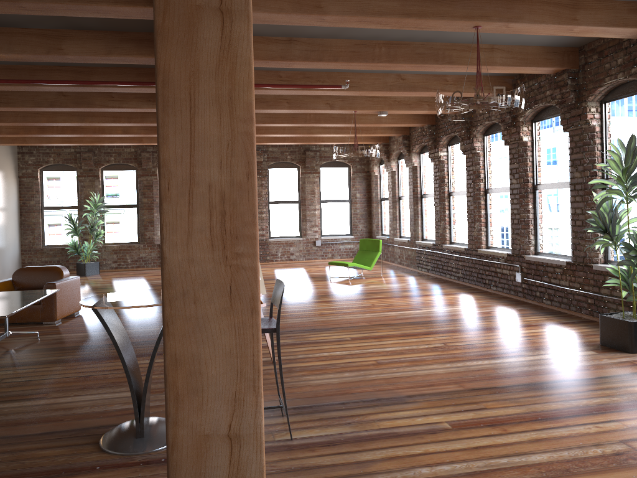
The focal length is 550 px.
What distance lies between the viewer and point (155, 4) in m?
1.63

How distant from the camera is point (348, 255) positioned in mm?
15829

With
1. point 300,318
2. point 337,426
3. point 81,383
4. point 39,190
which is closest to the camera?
point 337,426

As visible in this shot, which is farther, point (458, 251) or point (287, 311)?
point (458, 251)

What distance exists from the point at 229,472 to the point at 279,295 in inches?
78.5

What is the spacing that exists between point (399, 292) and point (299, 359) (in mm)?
4346

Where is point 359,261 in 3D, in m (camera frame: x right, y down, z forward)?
(0.88, 1.04, 11.94)

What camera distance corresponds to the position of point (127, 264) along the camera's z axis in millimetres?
14617

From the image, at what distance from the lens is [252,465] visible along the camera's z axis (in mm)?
1684

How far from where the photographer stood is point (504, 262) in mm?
8761

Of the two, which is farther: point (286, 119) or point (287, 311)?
point (286, 119)

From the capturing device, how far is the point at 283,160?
1541 centimetres

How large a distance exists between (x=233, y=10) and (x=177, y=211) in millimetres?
634

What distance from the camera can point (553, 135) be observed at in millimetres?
7805

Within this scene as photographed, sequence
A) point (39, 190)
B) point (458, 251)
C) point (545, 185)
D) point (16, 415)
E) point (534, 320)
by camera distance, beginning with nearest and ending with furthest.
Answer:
point (16, 415)
point (534, 320)
point (545, 185)
point (458, 251)
point (39, 190)

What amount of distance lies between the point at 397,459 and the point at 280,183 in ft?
41.8

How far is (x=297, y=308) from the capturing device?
8.21 metres

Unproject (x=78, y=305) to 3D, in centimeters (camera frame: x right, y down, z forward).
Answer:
(-357, 137, 821)

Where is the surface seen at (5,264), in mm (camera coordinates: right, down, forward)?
(-7377, 1193, 12979)

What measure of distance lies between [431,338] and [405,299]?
2.61m

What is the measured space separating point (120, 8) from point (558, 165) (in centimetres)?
601

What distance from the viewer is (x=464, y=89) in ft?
15.9
